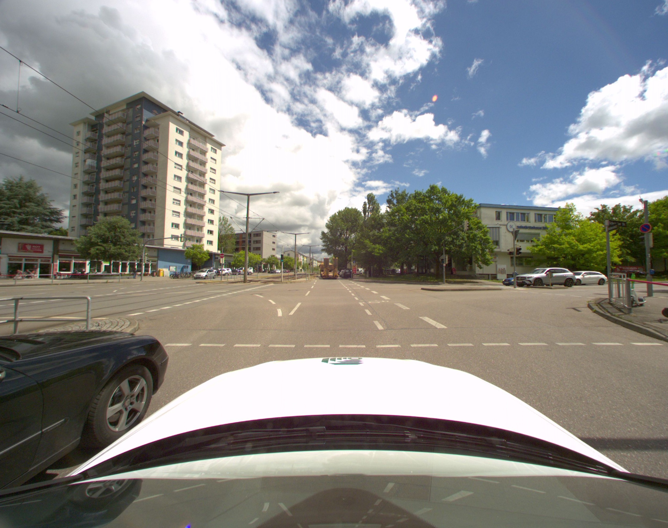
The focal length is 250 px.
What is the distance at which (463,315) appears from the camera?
771 cm

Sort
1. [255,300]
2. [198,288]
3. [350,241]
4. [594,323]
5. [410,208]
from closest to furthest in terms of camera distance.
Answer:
[594,323]
[255,300]
[198,288]
[410,208]
[350,241]

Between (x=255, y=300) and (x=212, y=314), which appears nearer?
(x=212, y=314)

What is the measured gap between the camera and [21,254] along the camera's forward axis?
3549 centimetres

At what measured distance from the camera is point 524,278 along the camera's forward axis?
2101cm

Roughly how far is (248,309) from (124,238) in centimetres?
4042

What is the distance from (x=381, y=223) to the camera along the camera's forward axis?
46.2 meters

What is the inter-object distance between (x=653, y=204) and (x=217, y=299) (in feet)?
191

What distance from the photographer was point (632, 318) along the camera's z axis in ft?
20.7

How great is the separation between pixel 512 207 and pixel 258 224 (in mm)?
34717

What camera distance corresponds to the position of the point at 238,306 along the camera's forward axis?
33.0 ft

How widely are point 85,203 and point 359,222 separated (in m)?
71.5

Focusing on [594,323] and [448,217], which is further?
[448,217]

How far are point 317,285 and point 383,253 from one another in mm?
16833

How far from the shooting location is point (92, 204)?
2500 inches

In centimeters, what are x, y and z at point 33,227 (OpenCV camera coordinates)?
(-6210, -714, 5087)

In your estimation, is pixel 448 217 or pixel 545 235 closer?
pixel 448 217

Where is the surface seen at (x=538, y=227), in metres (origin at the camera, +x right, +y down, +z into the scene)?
(29.07, -5.04, 36.31)

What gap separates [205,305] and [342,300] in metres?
5.85

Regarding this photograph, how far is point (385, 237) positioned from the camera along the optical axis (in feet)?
128

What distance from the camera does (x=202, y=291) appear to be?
16668mm

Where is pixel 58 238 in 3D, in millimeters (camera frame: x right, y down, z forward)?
(-41493, -3454, 36966)

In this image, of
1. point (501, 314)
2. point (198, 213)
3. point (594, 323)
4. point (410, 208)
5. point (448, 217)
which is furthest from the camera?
point (198, 213)
